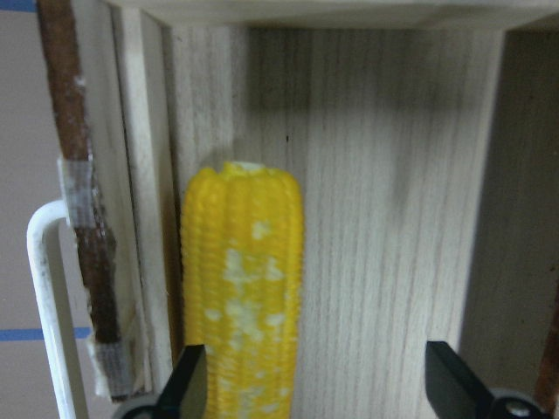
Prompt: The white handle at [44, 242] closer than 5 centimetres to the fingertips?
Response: No

